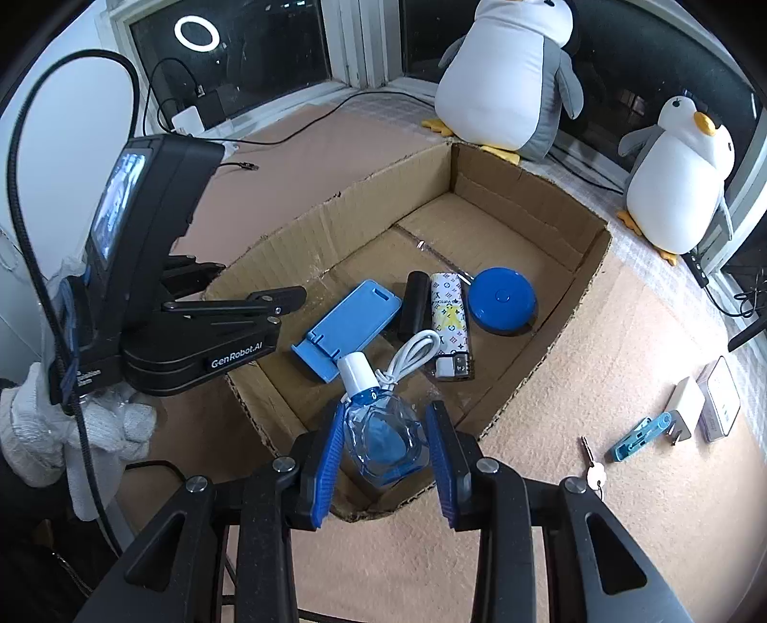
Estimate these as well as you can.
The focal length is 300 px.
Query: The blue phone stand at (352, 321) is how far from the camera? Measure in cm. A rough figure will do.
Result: 20 cm
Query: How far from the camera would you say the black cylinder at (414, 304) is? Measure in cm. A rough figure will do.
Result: 20 cm
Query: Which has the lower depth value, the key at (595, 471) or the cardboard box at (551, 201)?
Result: the key
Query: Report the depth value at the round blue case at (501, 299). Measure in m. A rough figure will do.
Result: 0.19 m
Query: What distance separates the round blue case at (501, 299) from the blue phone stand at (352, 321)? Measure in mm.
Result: 105 mm
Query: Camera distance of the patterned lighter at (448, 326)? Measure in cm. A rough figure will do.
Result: 19 cm
